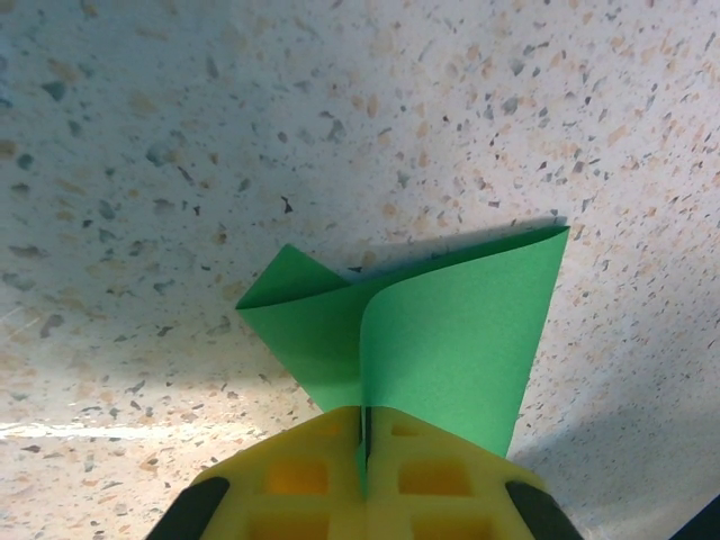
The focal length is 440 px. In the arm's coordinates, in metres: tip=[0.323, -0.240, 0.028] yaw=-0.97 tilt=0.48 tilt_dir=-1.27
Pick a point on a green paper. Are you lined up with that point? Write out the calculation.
Green paper: at (431, 340)
Spot straight below the gripper: (337, 379)
Error right in the picture ≈ 0.024 m
Error up in the picture ≈ 0.004 m
Picture right, in the arm's axes = (cos(yaw), sin(yaw)) = (cos(-0.97), sin(-0.97)) = (0.565, -0.825)
Picture up, in the arm's axes = (-sin(yaw), cos(yaw)) = (0.825, 0.565)
Move = error right × picture right + error up × picture up = 0.024 × (0.565, -0.825) + 0.004 × (0.825, 0.565) = (0.017, -0.018) m
Goal = tip + move = (0.323, -0.240) + (0.017, -0.018) = (0.340, -0.258) m
Distance to move = √(0.017² + (-0.018)²) = 0.025 m
Lined up (within 0.02 m)? 0.025 ≥ 0.02, so no
